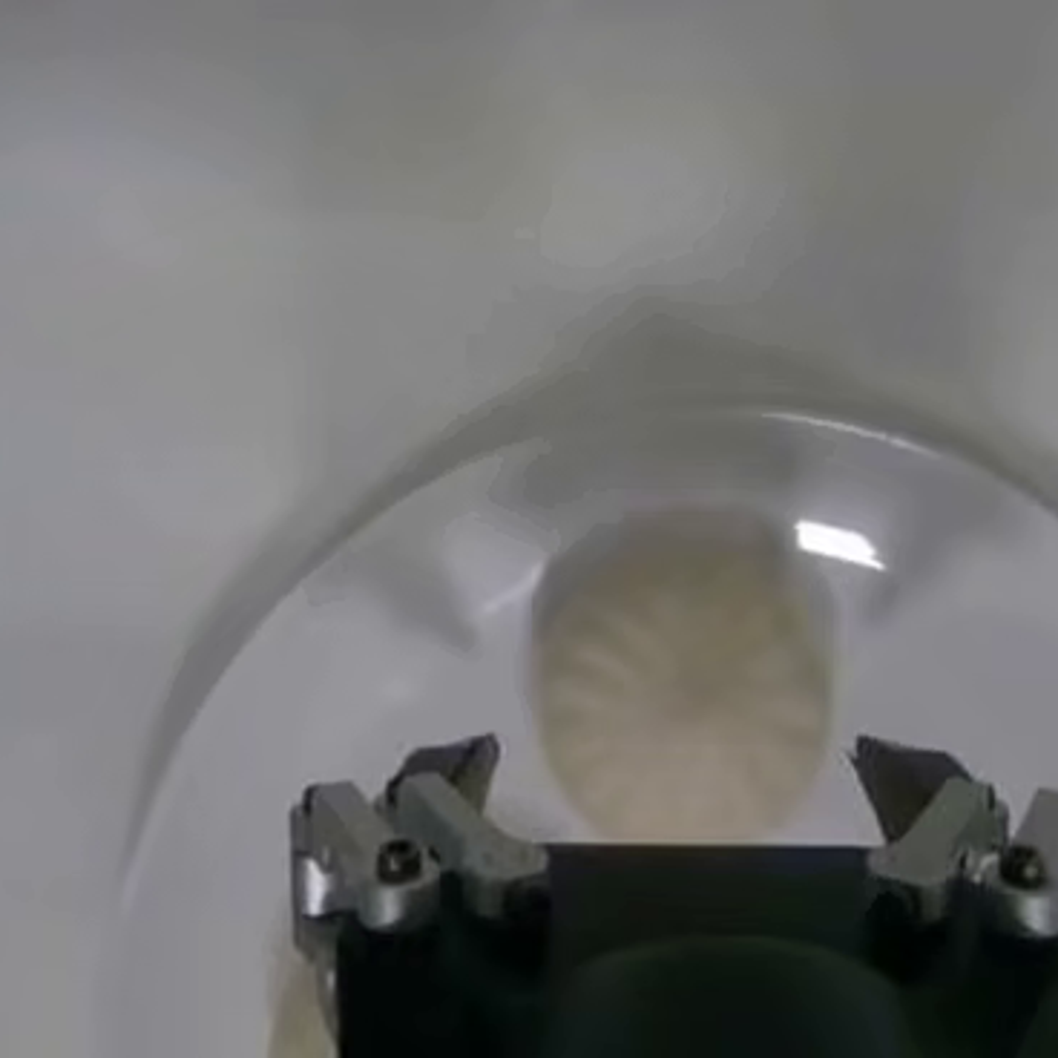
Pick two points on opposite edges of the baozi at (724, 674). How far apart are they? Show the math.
Physical size ≈ 8.5 cm
Endpoints: (530, 674), (832, 674)
Size in pixels = 832 − 530 = 302 px
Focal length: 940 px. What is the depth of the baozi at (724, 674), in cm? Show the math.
Distance from the camera = focal length × physical size ÷ size in pixels = 940 × 8.5 ÷ 302 = 26.5 cm
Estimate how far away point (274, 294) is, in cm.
26.5
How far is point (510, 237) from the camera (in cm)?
27.1
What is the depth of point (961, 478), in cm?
25.9
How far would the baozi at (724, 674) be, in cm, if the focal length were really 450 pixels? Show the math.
Distance from the camera = focal length × physical size ÷ size in pixels = 450 × 8.5 ÷ 302 = 12.7 cm
